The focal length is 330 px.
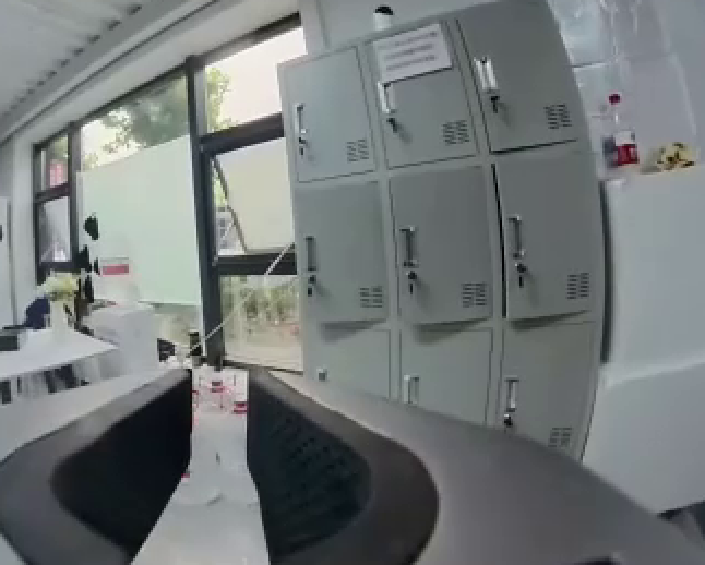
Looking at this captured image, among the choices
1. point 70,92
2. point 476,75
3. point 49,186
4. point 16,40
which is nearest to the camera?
point 476,75

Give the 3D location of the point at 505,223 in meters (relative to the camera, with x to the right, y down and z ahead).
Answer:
(0.416, -0.142, 0.917)

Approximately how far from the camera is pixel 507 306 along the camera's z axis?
3.126 feet

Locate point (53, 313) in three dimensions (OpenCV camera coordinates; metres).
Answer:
(-1.448, 0.240, 1.216)

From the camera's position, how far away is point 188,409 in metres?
0.10

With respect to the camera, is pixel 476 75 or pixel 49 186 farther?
pixel 49 186

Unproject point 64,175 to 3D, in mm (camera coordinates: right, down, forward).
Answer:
(-2964, -1044, 2418)

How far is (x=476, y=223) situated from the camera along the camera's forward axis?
3.132 ft

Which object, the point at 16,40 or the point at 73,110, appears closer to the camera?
the point at 16,40

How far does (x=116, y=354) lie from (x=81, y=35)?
2.44 metres

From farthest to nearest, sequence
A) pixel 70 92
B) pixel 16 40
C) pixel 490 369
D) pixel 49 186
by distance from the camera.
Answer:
pixel 49 186, pixel 70 92, pixel 16 40, pixel 490 369

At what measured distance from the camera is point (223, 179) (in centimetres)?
199.8

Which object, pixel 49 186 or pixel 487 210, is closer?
pixel 487 210

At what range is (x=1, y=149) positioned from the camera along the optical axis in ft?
7.50

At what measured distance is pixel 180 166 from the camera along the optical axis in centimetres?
202.4

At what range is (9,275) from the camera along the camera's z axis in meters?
2.40

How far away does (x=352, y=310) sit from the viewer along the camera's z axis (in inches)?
41.82

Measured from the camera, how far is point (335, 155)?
1.02 metres

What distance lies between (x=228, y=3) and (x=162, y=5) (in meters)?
0.49

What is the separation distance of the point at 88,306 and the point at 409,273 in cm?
283.9

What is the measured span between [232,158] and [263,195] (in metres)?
0.35

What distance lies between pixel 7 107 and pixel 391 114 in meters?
4.11

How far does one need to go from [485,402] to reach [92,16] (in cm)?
302.4
